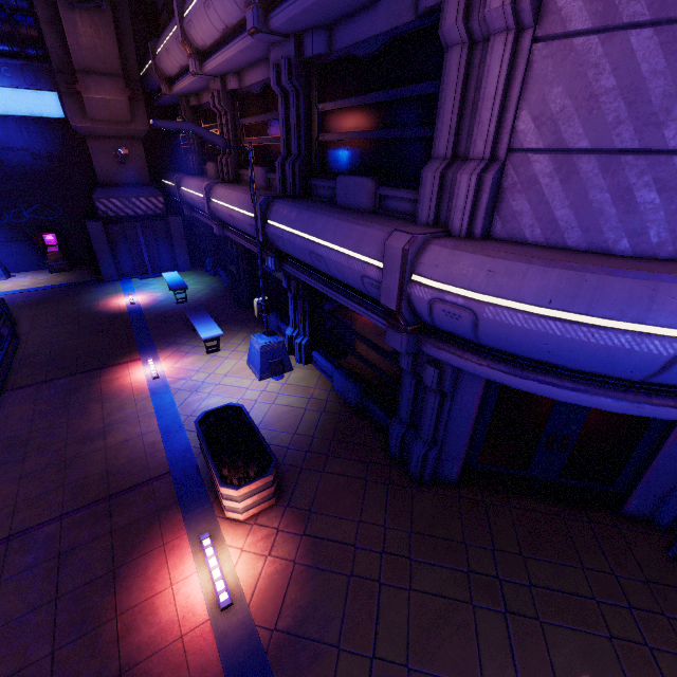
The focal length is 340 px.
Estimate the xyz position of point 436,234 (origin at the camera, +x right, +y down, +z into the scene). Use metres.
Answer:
(1.28, -1.36, 4.43)

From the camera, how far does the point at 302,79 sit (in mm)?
7016

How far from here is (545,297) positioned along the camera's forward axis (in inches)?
137

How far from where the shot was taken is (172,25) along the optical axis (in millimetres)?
10375

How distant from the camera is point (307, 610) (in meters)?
4.73

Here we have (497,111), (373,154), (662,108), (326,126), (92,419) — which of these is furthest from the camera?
(92,419)

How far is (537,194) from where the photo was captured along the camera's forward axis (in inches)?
156

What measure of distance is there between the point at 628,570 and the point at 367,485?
4244 millimetres

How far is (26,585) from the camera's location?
494 cm

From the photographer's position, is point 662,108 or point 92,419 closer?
point 662,108

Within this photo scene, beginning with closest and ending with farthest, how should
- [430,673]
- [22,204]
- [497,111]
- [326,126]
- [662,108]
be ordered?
[662,108], [497,111], [430,673], [326,126], [22,204]

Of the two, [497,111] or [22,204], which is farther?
[22,204]

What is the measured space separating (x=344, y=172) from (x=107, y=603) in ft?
27.3

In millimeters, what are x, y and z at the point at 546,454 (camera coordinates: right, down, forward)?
(3656, 2037, 5953)

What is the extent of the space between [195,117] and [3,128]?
891 cm

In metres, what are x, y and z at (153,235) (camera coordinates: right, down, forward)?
(-9.16, -5.12, 16.80)

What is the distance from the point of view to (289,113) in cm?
776

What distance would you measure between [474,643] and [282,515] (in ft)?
10.8

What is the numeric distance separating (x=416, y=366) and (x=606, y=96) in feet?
13.5

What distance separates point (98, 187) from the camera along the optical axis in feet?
50.7

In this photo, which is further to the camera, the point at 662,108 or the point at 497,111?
the point at 497,111

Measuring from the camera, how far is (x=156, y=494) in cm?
629

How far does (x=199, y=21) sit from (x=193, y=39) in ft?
3.79
